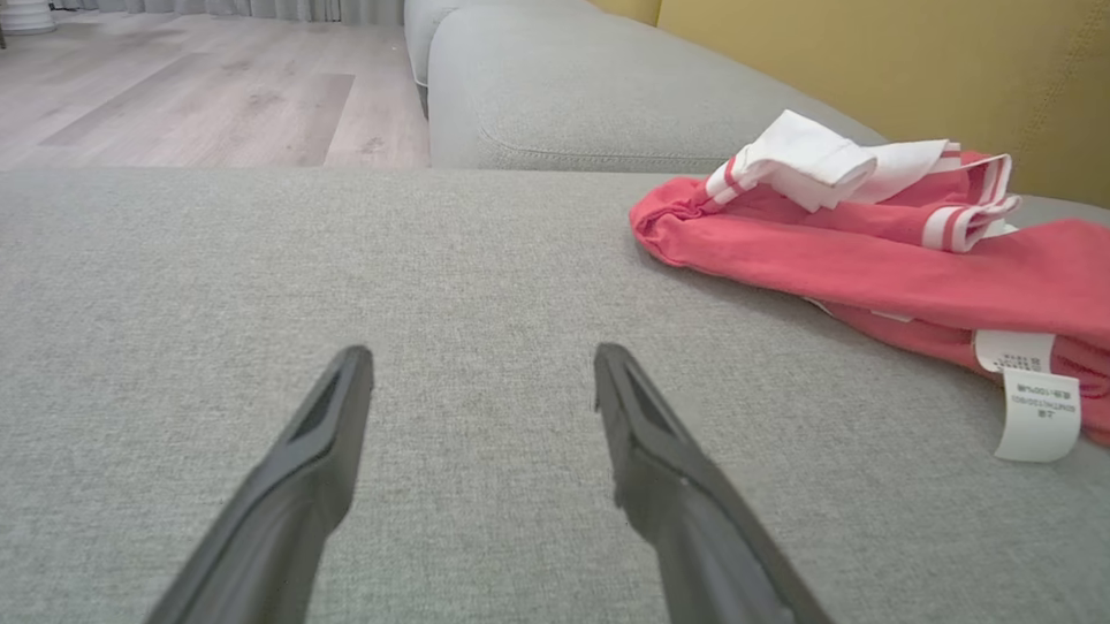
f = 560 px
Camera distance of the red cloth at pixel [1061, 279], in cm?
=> 22
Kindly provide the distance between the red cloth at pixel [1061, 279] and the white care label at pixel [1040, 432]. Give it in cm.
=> 8
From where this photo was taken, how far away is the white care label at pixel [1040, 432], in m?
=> 0.19
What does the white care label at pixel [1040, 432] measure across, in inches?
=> 1
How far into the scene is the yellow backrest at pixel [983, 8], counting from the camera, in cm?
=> 62
